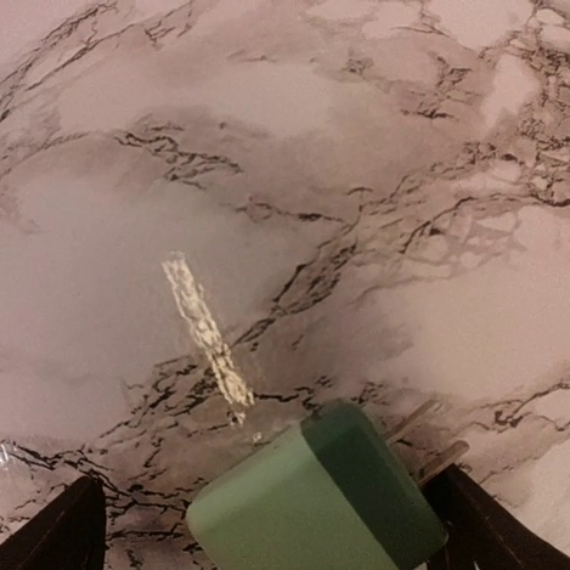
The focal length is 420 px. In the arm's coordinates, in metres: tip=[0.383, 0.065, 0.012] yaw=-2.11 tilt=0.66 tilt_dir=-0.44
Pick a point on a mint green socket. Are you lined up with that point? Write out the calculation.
Mint green socket: pixel (321, 507)
Going straight down, the gripper lands at: (258, 501)
Gap right in the image: about 0.014 m
Gap up in the image: about 0.004 m
Image right, in the arm's axes = (cos(yaw), sin(yaw)) = (cos(-2.11), sin(-2.11)) = (-0.513, -0.858)
Image up, in the arm's axes = (-sin(yaw), cos(yaw)) = (0.858, -0.513)
Move = gap right * image right + gap up * image up = 0.014 * (-0.513, -0.858) + 0.004 * (0.858, -0.513) = (-0.004, -0.014) m
Goal = tip + move = (0.383, 0.065) + (-0.004, -0.014) = (0.379, 0.051) m
Distance to move = sqrt((-0.004)^2 + (-0.014)^2) = 0.015 m
Lined up (within 0.02 m)? 0.015 < 0.02, so yes
